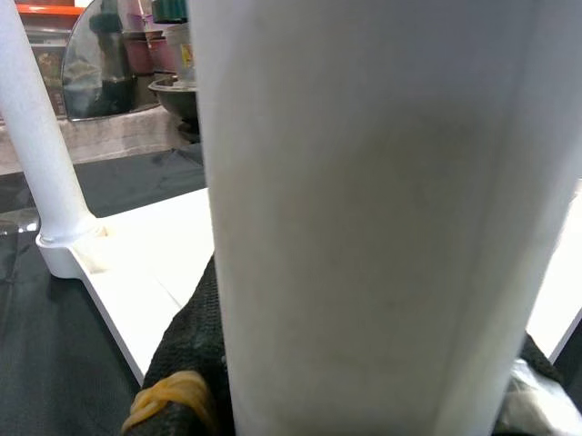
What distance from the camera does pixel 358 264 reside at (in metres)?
0.050

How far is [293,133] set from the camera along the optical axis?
0.046 m

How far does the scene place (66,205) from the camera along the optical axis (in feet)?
0.950

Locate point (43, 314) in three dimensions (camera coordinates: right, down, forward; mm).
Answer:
(-174, 72, 261)

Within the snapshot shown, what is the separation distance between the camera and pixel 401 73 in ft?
0.134

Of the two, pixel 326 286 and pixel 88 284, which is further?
pixel 88 284

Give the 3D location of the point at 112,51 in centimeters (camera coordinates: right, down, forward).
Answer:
(-49.5, -46.0, 103.5)

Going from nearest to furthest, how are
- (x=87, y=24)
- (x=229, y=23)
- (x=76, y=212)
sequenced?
1. (x=229, y=23)
2. (x=76, y=212)
3. (x=87, y=24)

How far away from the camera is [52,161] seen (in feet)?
0.894

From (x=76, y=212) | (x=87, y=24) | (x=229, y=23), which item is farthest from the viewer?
(x=87, y=24)

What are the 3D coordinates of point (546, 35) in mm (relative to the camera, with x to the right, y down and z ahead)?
(28, -19, 39)

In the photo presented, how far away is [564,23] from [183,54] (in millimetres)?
998

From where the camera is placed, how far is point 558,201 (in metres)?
0.049

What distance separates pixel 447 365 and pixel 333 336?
0.018 metres

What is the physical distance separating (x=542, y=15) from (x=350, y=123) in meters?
0.023

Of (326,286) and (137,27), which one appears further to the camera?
(137,27)

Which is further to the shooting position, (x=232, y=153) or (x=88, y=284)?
(x=88, y=284)

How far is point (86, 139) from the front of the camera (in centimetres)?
102.4

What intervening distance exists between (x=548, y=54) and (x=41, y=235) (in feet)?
1.162

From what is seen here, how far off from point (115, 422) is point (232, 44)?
0.680 feet

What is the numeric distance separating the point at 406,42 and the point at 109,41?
1204 mm

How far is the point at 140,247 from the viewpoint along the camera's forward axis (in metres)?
0.306

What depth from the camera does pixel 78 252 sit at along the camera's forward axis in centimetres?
28.9
